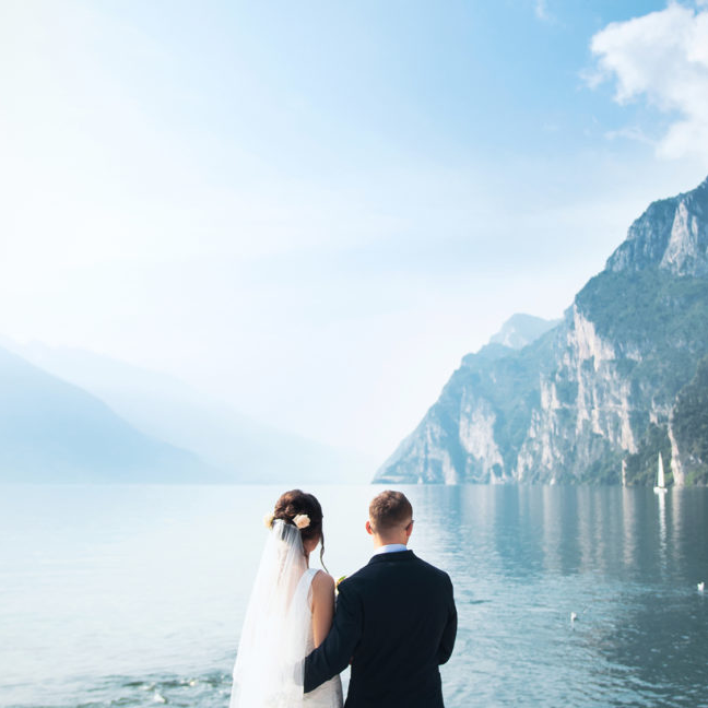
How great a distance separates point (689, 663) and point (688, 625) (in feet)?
21.3

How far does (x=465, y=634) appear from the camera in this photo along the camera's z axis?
31150 mm

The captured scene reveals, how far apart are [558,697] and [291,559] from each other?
20.7m

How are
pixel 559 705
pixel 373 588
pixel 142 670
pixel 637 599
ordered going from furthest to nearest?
pixel 637 599, pixel 142 670, pixel 559 705, pixel 373 588

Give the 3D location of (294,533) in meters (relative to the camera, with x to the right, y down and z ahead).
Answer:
(-0.48, 1.47, 5.51)

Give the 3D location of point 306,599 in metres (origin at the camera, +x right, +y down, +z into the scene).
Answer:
(-0.37, 1.92, 5.27)

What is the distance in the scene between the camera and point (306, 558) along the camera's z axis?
5545mm

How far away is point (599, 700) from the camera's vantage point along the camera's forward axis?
21602 millimetres

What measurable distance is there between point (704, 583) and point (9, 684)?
37.3m

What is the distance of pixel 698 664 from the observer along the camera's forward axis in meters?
24.7

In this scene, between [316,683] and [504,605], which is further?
[504,605]

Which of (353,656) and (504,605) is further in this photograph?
(504,605)

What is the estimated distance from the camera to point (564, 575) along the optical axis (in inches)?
1868

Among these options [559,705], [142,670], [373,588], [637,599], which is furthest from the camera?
[637,599]

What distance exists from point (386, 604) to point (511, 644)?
2745cm

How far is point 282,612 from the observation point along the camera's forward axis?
17.9ft

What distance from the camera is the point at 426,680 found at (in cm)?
511

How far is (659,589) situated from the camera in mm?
39908

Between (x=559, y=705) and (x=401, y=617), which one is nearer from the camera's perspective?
(x=401, y=617)

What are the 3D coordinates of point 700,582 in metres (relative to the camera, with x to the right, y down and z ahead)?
(20.73, 13.76, 39.87)

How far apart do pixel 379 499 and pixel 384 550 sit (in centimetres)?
37

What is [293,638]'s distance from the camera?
5243 mm

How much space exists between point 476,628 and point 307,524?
2999cm
